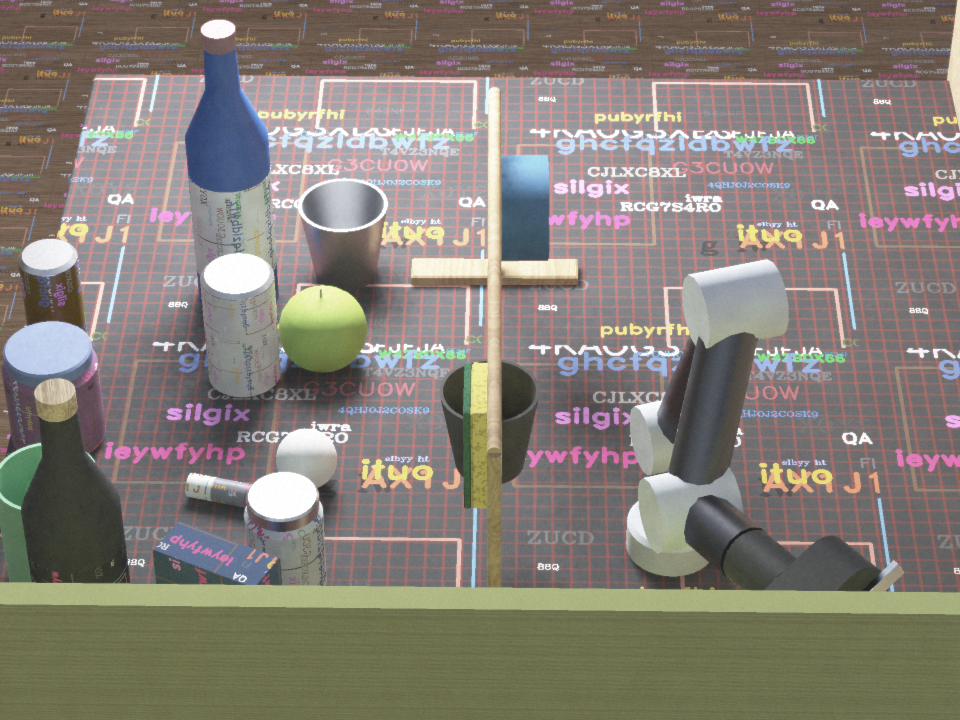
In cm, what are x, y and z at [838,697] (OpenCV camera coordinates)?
(23.7, 22.3, 174.8)

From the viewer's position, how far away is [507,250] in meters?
2.36

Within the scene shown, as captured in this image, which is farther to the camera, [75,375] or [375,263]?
[375,263]

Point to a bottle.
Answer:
[228,162]

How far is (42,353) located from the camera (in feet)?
7.54

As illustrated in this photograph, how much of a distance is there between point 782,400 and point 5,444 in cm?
141.9

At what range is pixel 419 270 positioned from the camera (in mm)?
2538

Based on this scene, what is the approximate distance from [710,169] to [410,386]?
1.483 feet

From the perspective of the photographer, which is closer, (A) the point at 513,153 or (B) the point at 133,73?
(A) the point at 513,153

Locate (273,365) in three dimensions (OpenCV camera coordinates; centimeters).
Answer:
(-18.8, 0.5, 240.3)

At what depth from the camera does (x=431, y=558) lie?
225.0 cm

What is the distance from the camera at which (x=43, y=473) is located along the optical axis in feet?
6.53

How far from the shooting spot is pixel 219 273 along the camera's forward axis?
2.36 m

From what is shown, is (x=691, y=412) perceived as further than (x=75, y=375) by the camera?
No

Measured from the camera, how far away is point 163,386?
242.5 centimetres

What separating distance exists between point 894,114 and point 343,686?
48.46 inches

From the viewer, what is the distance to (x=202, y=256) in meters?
2.46

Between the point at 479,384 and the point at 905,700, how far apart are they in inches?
20.21
